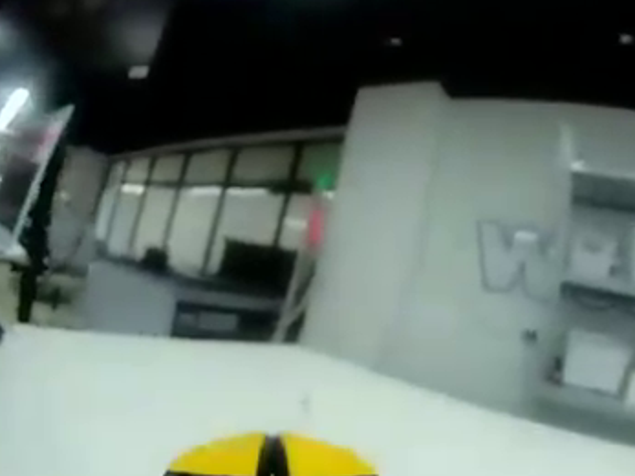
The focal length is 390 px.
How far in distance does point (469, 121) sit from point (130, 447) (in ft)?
11.997

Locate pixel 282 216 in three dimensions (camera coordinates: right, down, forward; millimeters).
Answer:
(-375, -229, 4214)

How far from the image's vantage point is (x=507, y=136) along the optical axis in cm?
314.8

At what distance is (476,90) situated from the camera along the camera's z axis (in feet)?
10.634

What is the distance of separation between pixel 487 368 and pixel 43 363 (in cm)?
302.0

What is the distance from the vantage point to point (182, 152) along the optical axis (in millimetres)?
4937

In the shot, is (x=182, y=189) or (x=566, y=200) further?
(x=182, y=189)

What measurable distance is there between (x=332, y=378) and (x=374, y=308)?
2.599m

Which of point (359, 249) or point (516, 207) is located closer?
point (516, 207)

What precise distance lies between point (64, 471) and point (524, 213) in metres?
3.413

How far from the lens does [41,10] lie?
0.534 metres

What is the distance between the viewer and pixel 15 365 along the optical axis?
36.6 centimetres

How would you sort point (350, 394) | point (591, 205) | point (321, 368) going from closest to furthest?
point (350, 394) → point (321, 368) → point (591, 205)

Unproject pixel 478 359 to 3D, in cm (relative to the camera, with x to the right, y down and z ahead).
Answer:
(131.1, 94.1, 280.5)

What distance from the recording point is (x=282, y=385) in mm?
696

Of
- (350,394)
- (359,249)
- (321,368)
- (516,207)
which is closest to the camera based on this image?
(350,394)

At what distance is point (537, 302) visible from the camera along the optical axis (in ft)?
8.783

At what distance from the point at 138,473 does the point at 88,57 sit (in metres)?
0.599

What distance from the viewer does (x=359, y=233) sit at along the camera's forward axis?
3.566 m

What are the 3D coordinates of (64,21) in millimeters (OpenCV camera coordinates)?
(-445, -415, 520)

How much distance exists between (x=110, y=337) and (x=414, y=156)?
3.282 metres

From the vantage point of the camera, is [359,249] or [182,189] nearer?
[359,249]

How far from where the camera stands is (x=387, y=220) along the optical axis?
11.494 ft
